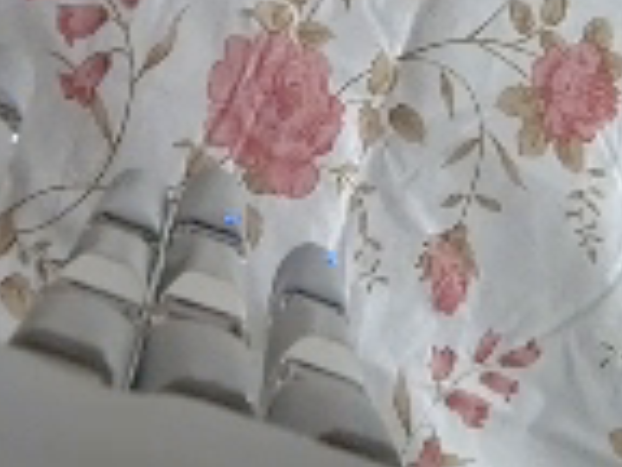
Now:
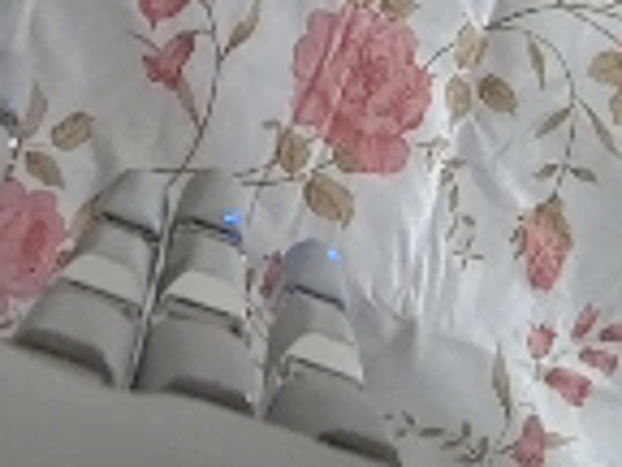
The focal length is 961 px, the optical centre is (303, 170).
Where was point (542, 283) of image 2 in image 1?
[445, 307]
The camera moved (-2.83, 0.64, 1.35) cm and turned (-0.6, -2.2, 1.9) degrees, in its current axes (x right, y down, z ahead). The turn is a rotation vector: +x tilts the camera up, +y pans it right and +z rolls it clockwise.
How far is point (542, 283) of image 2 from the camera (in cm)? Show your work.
Match in image 1: (445, 307)
Lens distortion: small, but non-square pixels can throw off triangulation
Depth ≈ 53.6 cm
